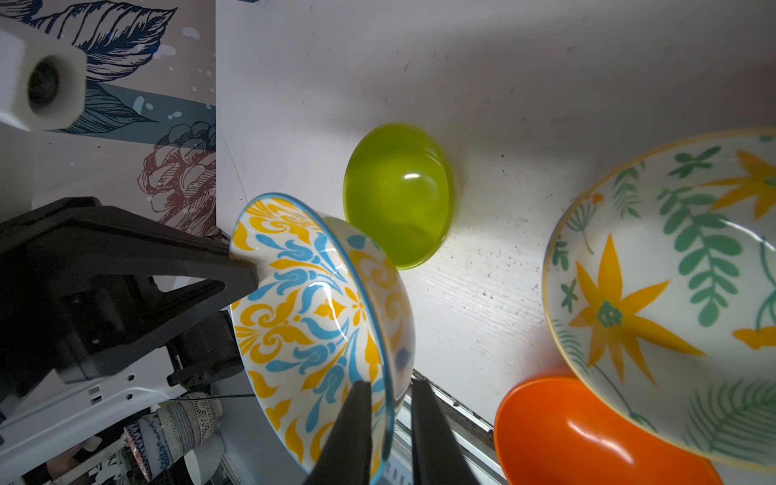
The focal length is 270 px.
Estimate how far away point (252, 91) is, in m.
0.43
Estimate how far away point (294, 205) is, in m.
0.11
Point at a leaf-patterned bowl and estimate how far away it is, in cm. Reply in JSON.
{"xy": [658, 278], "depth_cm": 14.7}
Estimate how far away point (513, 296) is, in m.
0.23
